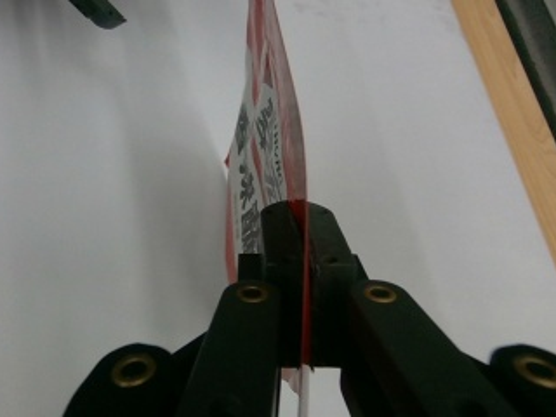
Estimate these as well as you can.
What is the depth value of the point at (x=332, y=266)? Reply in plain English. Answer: Measured from the camera, the point at (x=332, y=266) is 3.0 inches away.
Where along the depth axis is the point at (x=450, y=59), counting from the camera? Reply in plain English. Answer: From where the picture was taken, the point at (x=450, y=59) is about 15.9 inches away.
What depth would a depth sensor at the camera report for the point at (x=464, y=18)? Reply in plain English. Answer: Seen from the camera, the point at (x=464, y=18) lies at a depth of 17.8 inches.
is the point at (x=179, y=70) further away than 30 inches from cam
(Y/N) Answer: N
